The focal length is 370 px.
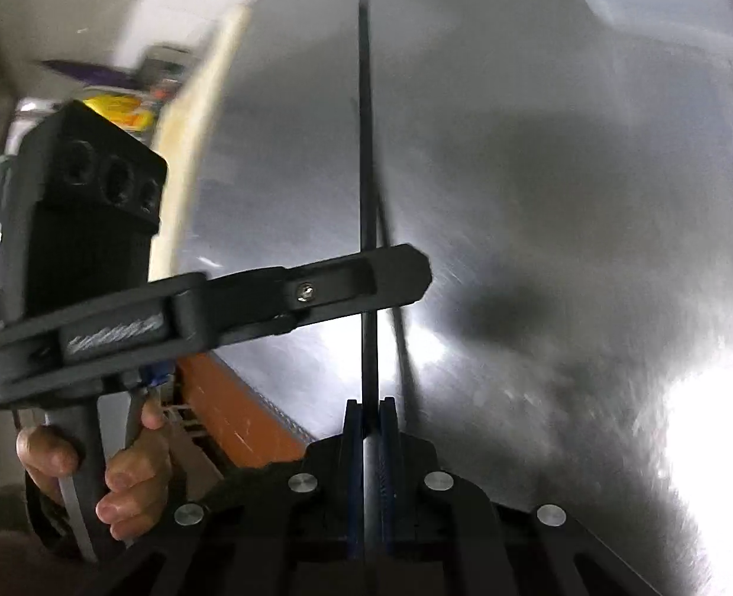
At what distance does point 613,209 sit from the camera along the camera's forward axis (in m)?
0.084

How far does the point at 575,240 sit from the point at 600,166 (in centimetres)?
2.5

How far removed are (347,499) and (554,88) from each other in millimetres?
135

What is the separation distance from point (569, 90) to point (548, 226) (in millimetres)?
48

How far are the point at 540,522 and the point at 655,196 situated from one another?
0.293ft

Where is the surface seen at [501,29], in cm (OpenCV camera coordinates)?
(5.3, -10.7, 10.8)

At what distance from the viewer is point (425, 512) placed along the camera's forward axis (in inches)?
2.78

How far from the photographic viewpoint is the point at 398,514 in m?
0.071

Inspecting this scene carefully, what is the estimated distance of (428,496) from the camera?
2.87 inches

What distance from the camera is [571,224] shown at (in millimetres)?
93

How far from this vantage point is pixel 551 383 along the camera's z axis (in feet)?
0.311

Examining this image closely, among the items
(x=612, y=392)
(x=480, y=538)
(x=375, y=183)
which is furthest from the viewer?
(x=375, y=183)

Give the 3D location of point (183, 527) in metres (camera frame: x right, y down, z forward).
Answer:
(-0.038, 0.047, 0.058)

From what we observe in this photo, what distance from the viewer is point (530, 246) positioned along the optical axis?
0.337 ft

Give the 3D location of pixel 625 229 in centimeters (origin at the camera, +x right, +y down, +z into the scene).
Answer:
(7.1, -2.0, 8.2)

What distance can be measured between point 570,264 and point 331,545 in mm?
94

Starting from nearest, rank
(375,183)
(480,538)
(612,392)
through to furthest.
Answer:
(480,538) → (612,392) → (375,183)

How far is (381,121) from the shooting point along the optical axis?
14.8 cm

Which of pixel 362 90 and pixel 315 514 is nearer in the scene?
pixel 315 514

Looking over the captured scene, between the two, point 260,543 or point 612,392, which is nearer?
point 260,543

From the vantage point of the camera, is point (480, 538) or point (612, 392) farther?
point (612, 392)

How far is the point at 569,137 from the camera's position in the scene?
0.093 meters

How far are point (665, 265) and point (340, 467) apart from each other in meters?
0.101
